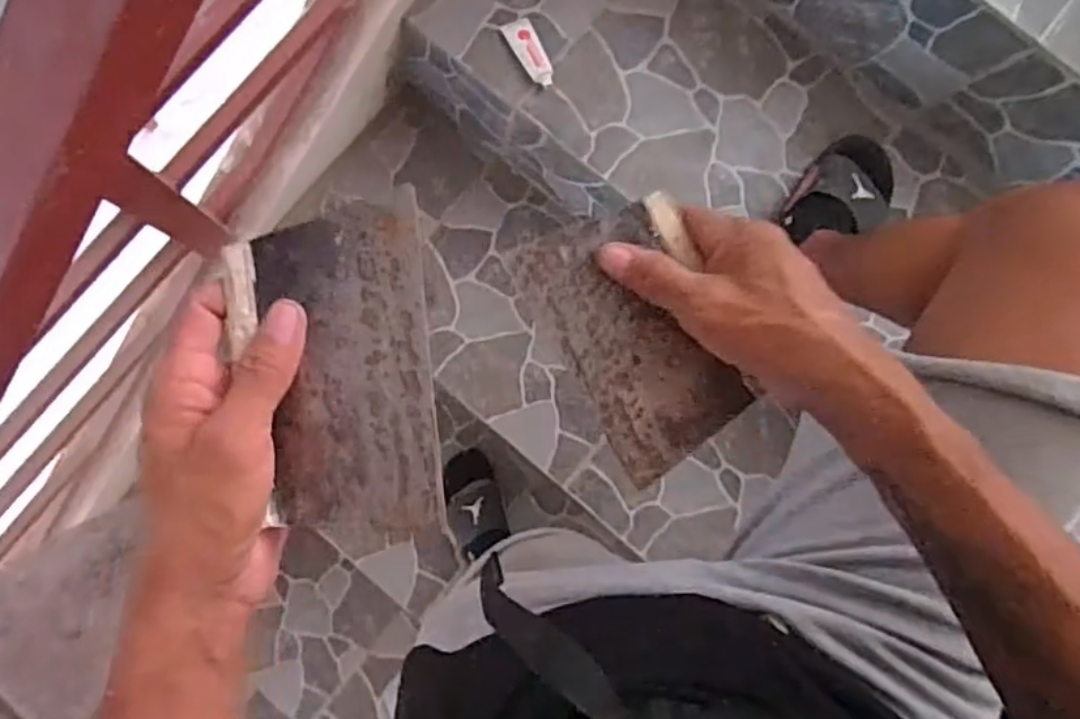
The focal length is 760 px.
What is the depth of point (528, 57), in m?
0.951
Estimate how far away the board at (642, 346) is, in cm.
39.7
